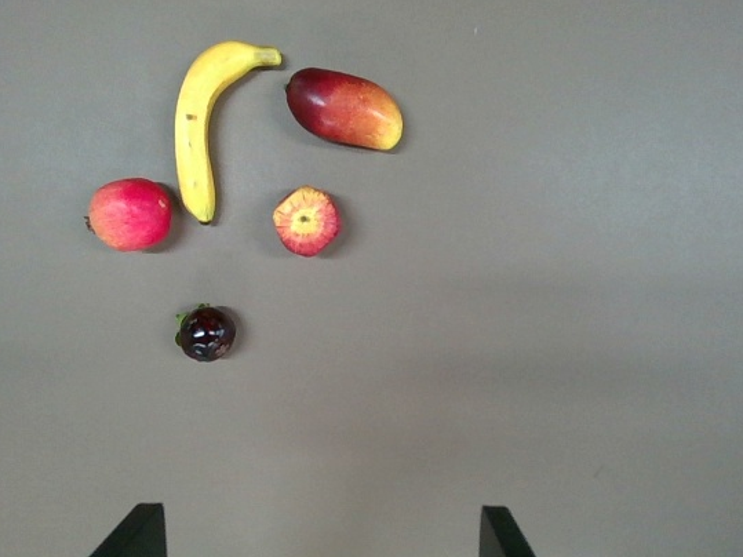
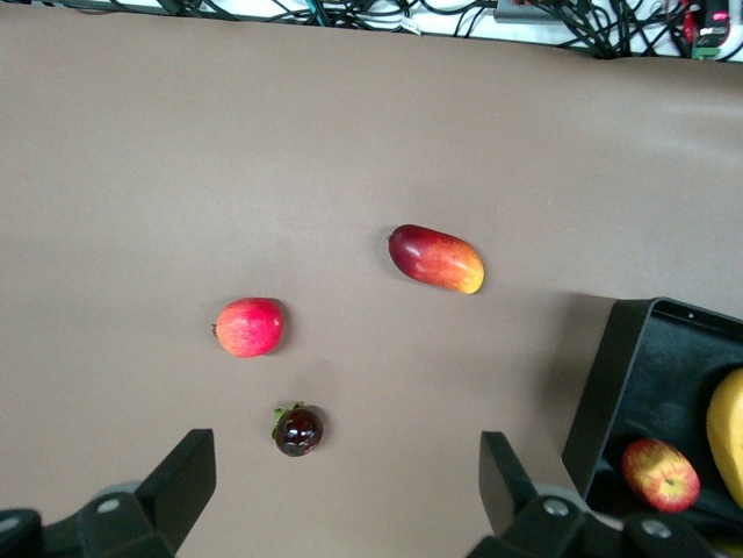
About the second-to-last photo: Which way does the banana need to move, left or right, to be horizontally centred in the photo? Right
